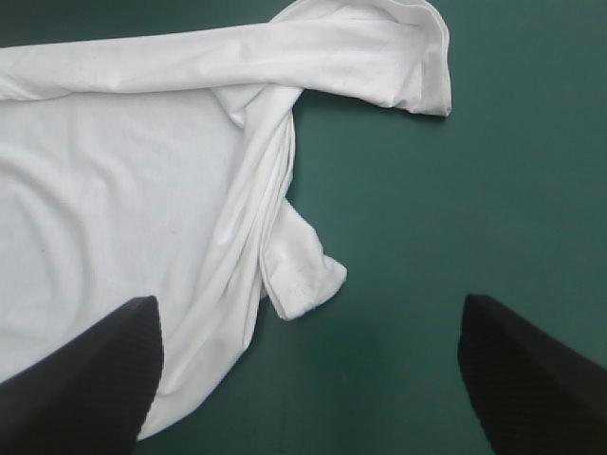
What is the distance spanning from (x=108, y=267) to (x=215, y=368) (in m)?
0.12

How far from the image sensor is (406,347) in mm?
361

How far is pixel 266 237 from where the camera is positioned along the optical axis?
0.38 metres

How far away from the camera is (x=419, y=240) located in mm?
379

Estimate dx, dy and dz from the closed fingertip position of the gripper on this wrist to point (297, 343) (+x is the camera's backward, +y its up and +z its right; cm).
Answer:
(-24.5, -7.6, -0.6)

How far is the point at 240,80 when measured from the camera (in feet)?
1.31

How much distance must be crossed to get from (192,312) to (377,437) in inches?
6.60

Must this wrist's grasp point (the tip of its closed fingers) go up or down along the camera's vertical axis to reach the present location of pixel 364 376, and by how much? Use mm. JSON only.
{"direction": "down", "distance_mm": 99}

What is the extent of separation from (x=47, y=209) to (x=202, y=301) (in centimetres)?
16.2

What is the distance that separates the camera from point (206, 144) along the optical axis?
1.334 ft

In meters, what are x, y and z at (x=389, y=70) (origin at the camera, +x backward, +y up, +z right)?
(-0.407, 0.117, 0.075)

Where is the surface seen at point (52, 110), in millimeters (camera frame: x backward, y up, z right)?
(-428, 86, -226)

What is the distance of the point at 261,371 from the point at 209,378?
4.0 centimetres

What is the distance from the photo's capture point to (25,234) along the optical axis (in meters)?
0.40

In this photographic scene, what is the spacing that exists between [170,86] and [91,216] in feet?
0.43

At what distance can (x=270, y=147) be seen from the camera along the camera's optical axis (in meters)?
0.39

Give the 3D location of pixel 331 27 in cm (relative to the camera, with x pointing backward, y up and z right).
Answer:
(-40.5, 15.3, 2.5)

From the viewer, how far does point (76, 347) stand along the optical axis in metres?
0.09

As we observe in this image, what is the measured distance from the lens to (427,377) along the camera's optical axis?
35.5 centimetres

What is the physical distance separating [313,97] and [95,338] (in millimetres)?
347

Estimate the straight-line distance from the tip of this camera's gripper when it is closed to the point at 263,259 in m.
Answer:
0.26

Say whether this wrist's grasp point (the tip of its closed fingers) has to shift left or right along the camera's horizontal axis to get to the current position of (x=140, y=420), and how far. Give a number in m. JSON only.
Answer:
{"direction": "left", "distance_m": 0.039}
